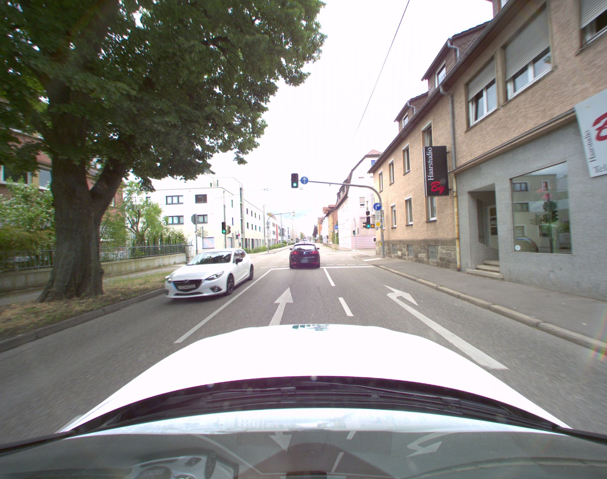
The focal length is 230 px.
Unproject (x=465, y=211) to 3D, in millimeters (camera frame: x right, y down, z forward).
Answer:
(5770, -980, 8329)

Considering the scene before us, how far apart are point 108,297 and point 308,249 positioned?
872 cm

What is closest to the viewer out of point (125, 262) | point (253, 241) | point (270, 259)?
point (125, 262)

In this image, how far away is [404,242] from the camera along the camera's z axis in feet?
45.2

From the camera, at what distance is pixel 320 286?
765 cm

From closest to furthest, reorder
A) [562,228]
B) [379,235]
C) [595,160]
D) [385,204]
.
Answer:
[595,160], [562,228], [385,204], [379,235]

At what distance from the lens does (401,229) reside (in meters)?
14.2

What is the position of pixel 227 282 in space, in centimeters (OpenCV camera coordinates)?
(-244, 135, 692)

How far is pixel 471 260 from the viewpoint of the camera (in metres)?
8.13

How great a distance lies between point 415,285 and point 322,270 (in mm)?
4832

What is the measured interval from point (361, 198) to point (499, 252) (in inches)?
1014

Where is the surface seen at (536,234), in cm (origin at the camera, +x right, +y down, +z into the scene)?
(691, -12, 686)

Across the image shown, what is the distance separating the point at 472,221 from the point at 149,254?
1793cm

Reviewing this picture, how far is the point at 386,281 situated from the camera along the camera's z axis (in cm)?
825

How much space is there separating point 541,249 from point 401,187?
8.29 metres

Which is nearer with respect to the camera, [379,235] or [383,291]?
[383,291]

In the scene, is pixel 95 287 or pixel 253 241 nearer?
pixel 95 287

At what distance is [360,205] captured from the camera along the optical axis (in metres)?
34.5

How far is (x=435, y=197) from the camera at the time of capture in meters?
10.2

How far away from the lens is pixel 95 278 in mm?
6173

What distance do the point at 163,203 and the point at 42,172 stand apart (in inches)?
1213

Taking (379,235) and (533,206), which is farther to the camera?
(379,235)

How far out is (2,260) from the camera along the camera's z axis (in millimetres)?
7835
